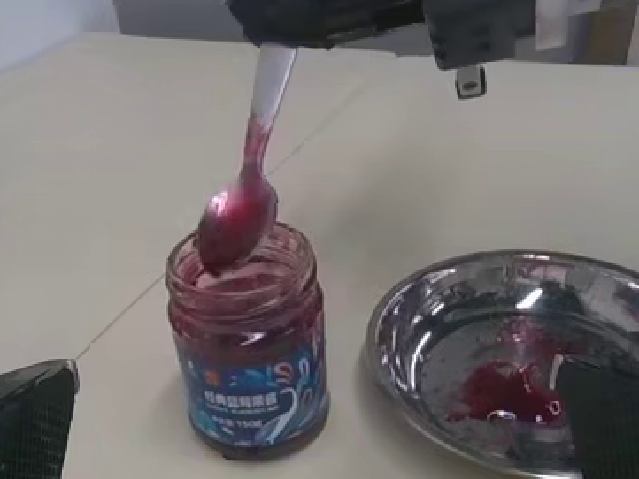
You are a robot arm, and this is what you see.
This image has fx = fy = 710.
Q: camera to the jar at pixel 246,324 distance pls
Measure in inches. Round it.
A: Around 9 inches.
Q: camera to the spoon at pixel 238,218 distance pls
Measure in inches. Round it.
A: Around 9 inches.
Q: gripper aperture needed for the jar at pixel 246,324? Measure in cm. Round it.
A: About 5 centimetres.
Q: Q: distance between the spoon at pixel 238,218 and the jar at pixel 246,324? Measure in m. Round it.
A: approx 0.04 metres
